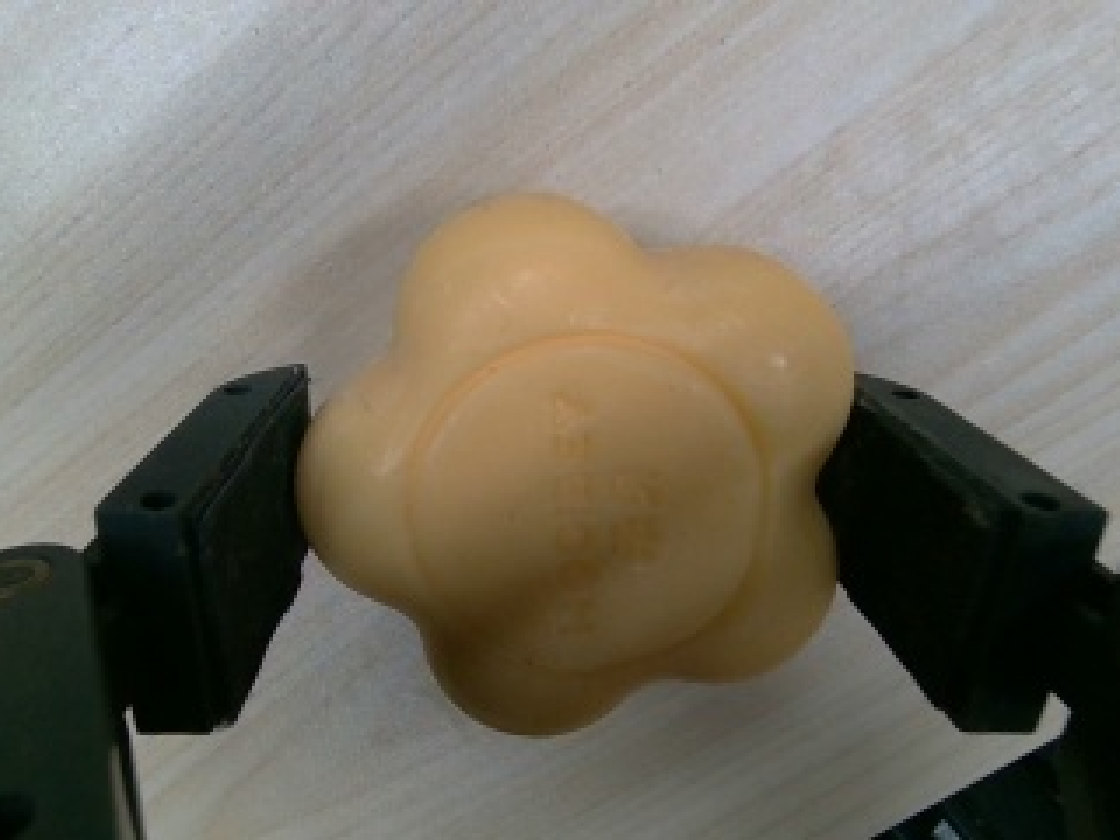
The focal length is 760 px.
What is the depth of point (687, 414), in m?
0.07
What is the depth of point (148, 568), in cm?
6.7
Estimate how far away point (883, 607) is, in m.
0.08
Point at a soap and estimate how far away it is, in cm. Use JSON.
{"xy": [558, 463], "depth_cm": 7.3}
